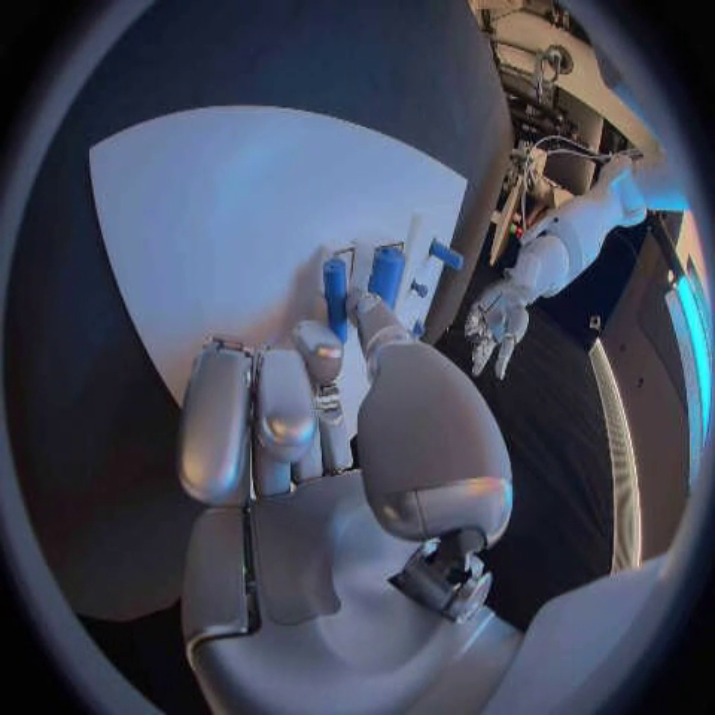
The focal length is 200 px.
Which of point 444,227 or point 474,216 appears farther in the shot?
point 474,216

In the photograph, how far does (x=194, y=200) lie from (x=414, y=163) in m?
0.175

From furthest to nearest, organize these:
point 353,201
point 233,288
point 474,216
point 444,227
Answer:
point 474,216 → point 444,227 → point 353,201 → point 233,288

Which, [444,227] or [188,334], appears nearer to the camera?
[188,334]

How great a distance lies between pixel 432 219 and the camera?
21.3cm

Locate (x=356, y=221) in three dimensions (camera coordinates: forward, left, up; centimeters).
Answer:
(13.6, -0.4, 8.0)

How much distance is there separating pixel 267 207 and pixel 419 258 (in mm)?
192

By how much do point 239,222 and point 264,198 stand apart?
0.016m

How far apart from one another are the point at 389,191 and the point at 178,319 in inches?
6.49

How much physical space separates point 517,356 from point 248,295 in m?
1.687

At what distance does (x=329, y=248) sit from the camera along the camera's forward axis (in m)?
0.132

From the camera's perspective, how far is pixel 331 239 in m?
0.129

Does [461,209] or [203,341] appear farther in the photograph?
[461,209]

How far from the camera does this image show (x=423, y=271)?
0.256 m

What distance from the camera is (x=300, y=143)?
3.20 inches

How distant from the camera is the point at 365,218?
14.1 centimetres

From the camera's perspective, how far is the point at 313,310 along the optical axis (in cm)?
14.9

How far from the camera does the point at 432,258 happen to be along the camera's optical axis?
10.22 inches

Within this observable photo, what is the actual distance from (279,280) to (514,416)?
1.296 meters

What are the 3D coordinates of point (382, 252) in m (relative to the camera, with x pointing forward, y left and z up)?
(0.141, -0.023, 0.062)

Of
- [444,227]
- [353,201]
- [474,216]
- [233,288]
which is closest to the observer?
[233,288]

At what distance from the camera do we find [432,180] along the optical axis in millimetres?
177

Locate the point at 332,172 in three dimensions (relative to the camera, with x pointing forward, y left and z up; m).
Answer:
(0.103, 0.011, 0.090)
